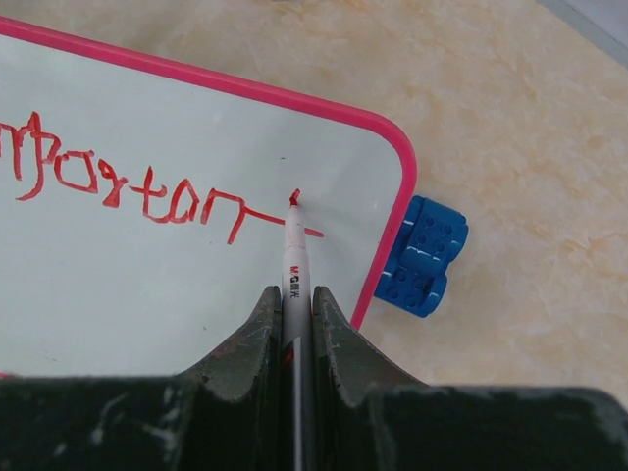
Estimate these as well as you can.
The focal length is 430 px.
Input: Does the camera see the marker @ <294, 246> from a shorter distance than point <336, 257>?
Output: yep
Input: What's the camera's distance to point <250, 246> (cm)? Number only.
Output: 21.0
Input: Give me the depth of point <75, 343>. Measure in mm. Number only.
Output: 290
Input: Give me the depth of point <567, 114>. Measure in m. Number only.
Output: 0.405
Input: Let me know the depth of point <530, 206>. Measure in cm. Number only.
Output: 39.0
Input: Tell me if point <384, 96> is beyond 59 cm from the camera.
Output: nope
